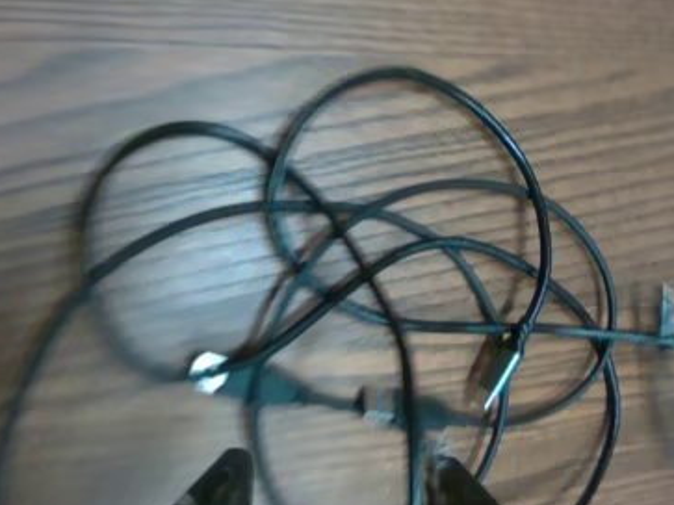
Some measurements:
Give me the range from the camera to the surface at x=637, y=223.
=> 30.7 centimeters
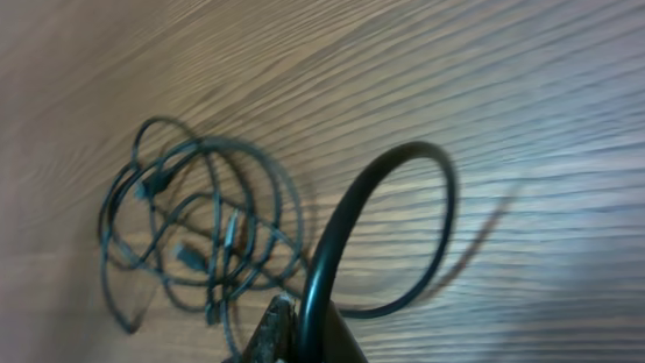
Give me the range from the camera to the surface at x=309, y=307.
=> 7.7 centimeters
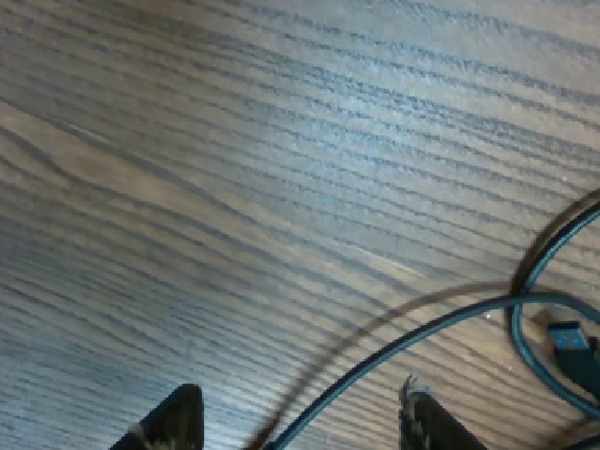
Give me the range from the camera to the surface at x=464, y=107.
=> 17.8 centimeters
